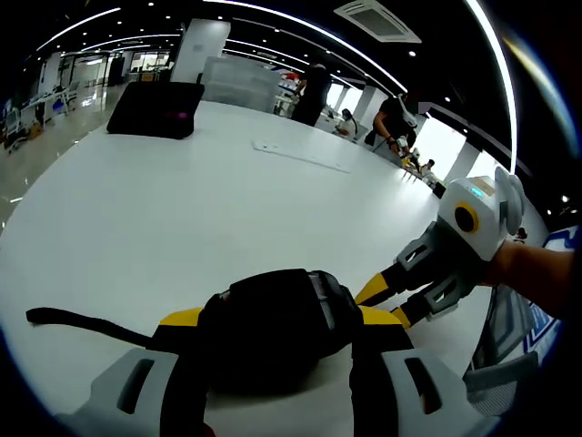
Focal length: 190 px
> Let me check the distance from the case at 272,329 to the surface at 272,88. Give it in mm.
1191 mm
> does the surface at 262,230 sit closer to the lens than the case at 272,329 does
No
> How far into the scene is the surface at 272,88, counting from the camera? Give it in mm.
933 mm
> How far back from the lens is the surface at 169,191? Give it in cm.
22.2 cm
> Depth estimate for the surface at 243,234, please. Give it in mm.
217 mm
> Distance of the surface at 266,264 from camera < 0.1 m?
No
